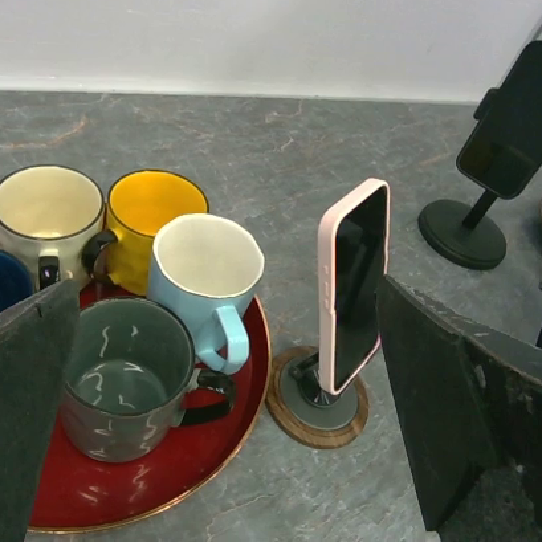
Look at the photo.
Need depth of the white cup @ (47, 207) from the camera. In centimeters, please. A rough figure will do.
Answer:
46 cm
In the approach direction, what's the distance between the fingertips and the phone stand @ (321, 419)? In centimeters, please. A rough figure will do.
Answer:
7 cm
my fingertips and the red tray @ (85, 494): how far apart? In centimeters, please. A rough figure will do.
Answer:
28 cm
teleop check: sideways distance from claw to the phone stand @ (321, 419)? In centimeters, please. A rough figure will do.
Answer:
Right by 7 cm
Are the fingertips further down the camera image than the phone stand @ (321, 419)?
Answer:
No
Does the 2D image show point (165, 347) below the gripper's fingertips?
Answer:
Yes
